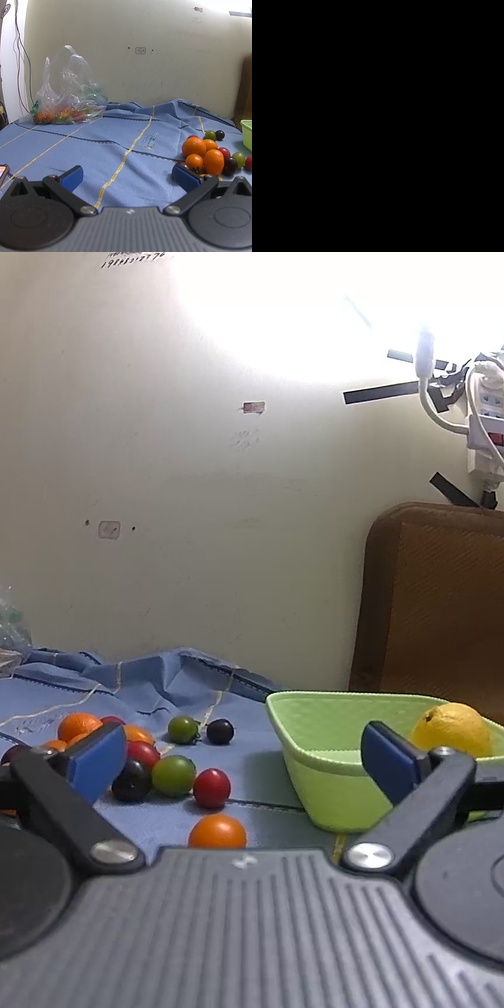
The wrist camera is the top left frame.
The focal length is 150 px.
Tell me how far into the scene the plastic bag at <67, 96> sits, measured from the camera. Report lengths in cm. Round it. 38
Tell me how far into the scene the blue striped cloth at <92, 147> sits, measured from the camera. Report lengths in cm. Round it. 26
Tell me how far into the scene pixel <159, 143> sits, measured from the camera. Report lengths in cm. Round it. 27
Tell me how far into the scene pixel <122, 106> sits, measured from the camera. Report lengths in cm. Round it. 48
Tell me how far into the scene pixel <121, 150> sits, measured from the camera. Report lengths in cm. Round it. 24
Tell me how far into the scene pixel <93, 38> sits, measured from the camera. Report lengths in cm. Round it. 43
